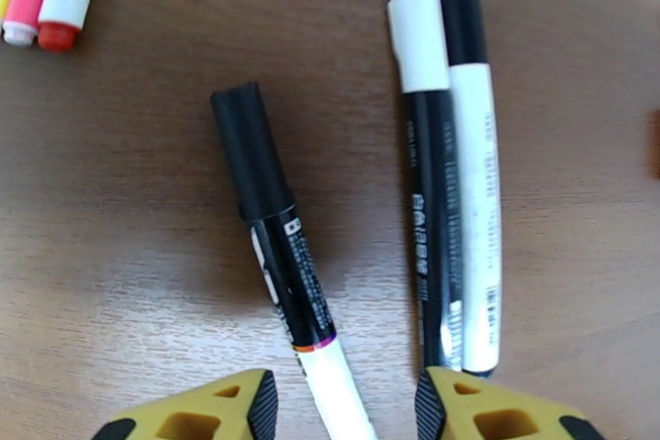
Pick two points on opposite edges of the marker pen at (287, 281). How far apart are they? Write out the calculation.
Real size ≈ 1.5 cm
Edge pixels: (268, 288), (315, 272)
Size in pixels = sqrt((315 - 268)^2 + (288 - 272)^2) = 50 px
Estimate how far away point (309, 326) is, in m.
0.121
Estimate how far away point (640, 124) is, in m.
0.167
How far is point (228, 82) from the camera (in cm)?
12.4
